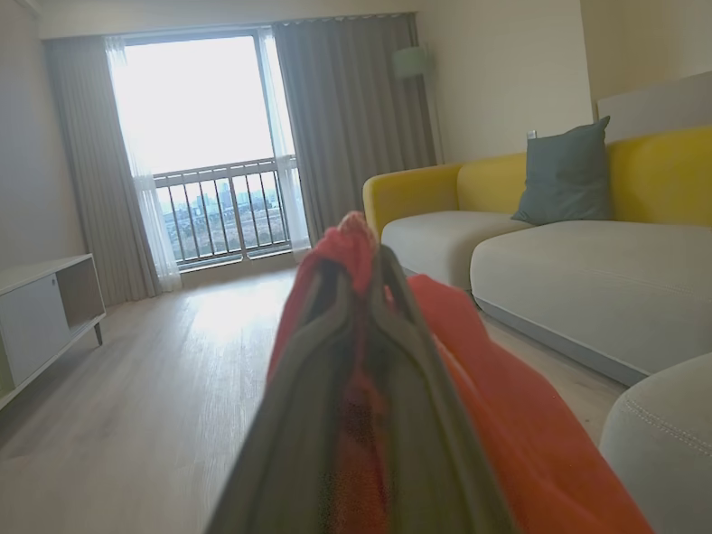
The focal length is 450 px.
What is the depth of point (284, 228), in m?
3.708
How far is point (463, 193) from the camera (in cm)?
297.0
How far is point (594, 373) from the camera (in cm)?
128.7
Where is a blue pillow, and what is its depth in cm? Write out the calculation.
Position in the image: (566, 173)
Endpoints: (525, 172), (608, 170)
Apparent span = √((608 − 525)² + (172 − 170)²) = 83 px
True span ≈ 36.4 cm
Depth = focal length × true span / apparent span = 450 × 36.4 / 83 = 197.3 cm
